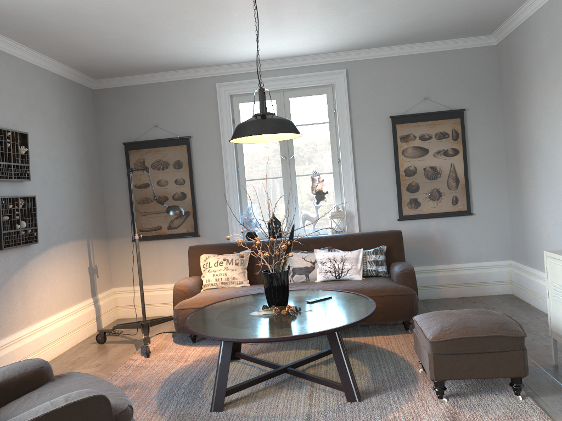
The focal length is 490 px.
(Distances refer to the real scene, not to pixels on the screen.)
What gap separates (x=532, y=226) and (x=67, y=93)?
479 cm

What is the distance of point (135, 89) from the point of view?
18.1 feet

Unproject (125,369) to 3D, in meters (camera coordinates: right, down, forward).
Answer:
(-1.20, 1.25, 3.75)

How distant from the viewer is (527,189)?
4679 mm

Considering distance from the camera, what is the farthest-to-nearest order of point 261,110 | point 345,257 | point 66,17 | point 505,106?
point 505,106, point 345,257, point 66,17, point 261,110

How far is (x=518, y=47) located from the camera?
15.1 ft

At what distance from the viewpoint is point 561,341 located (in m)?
3.07

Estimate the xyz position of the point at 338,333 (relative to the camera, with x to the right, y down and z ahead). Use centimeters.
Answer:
(35, 77, 297)

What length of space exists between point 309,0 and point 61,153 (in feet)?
9.21

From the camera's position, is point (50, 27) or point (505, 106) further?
point (505, 106)

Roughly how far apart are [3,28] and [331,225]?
3429mm

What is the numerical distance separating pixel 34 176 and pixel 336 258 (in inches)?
110

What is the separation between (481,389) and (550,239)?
196cm

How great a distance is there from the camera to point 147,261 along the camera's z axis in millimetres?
5593

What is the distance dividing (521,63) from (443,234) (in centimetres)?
185

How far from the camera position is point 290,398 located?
9.88 feet

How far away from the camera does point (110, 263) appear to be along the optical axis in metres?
5.64

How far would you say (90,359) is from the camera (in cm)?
419

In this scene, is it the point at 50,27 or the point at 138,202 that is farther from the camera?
the point at 138,202

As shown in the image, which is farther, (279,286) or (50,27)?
(50,27)

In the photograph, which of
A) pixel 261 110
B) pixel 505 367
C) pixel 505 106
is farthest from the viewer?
pixel 505 106

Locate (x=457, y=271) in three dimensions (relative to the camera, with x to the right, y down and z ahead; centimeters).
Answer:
(191, 69, 525)

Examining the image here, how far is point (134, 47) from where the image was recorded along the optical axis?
14.7ft
